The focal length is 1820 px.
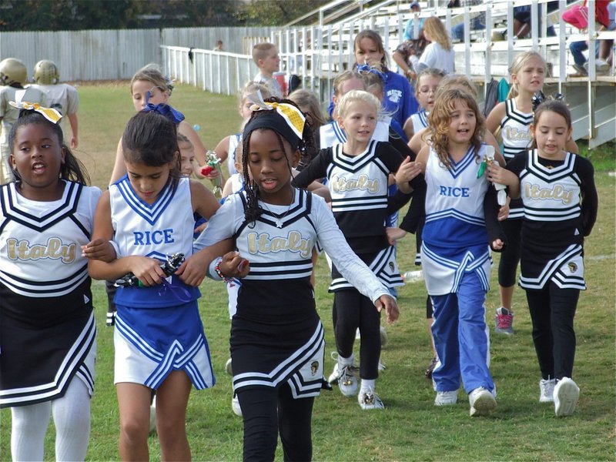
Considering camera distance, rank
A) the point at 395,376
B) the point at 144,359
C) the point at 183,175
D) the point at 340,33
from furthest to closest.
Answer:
the point at 340,33 > the point at 395,376 > the point at 183,175 > the point at 144,359

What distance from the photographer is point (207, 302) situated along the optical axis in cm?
1591

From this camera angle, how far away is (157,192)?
746 centimetres

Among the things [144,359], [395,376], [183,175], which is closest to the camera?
[144,359]

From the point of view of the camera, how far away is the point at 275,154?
752 cm

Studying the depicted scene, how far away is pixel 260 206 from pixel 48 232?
0.88 m

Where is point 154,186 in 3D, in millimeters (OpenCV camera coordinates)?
(-625, -180, 7395)

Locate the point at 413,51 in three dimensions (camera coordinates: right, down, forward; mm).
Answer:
(1651, -2803, 28344)

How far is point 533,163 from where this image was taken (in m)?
10.7

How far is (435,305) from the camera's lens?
1076 centimetres

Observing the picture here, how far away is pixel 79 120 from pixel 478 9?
1945 cm

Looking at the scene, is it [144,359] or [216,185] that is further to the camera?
[216,185]

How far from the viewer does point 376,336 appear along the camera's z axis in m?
10.6

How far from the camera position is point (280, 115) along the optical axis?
772 centimetres

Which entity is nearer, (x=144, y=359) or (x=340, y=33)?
(x=144, y=359)

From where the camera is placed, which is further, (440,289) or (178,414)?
(440,289)

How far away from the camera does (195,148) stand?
39.4 ft

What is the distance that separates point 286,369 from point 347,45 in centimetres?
4609

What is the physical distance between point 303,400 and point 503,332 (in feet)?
19.9

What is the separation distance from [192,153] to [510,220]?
327 cm

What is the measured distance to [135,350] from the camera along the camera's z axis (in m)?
7.21

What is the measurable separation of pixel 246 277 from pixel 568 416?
10.2ft

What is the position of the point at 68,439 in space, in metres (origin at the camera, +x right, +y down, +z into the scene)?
(-0.97, 0.85, 7.38)
